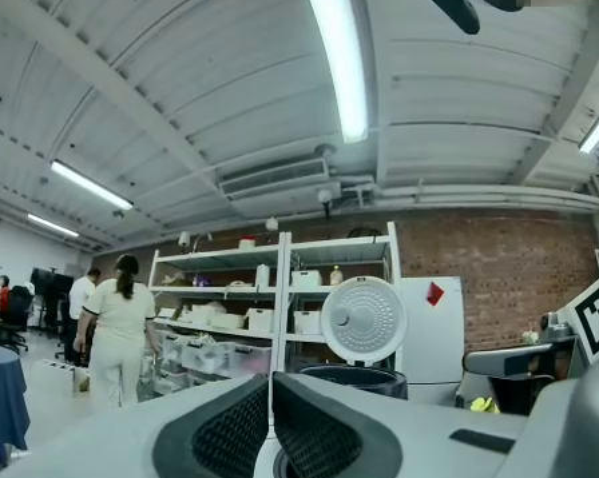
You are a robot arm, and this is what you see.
[request] please estimate depth for the spot at pixel (258, 273)
Use a full sentence.
[reply] From the viewpoint of this photo, the spot at pixel (258, 273) is 1.99 m away.
[request] Which has the lower depth value, the spot at pixel (440, 183) or the spot at pixel (198, 122)? Use a full sentence.
[reply] In this photo, of the spot at pixel (440, 183) and the spot at pixel (198, 122), the one closer to the camera is the spot at pixel (198, 122).
[request] For my depth test, please say which of the spot at pixel (289, 285) and the spot at pixel (326, 171) is the farther object. Use a full sentence.
[reply] In this photo, of the spot at pixel (289, 285) and the spot at pixel (326, 171), the more distant one is the spot at pixel (326, 171).
[request] Can you tell if the spot at pixel (392, 286) is closer to the camera than the spot at pixel (431, 143)? Return a boolean.
[reply] True
[request] What's the length of the vector from the spot at pixel (198, 122) to the spot at pixel (392, 286)? Use a full sentence.
[reply] The real-world distance between the spot at pixel (198, 122) and the spot at pixel (392, 286) is approximately 2.13 m.
